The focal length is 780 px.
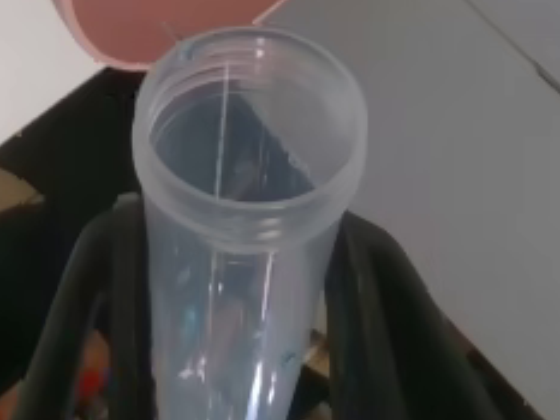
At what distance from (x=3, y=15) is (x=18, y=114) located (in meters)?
0.069

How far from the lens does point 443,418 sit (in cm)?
9.2

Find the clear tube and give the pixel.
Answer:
[236,241]

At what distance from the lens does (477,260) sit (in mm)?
572

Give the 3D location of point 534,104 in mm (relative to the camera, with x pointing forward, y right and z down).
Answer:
(438, 131, -55)

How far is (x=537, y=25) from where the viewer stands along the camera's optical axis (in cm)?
40.4

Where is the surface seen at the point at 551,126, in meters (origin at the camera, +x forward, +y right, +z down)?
(0.439, 0.140, -0.043)

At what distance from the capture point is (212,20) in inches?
11.32

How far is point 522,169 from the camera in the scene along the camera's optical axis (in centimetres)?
47.8

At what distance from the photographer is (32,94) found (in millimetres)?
367

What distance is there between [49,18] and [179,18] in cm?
8.3

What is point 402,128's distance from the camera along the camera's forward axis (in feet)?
1.820

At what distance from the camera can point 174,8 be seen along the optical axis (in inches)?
11.04
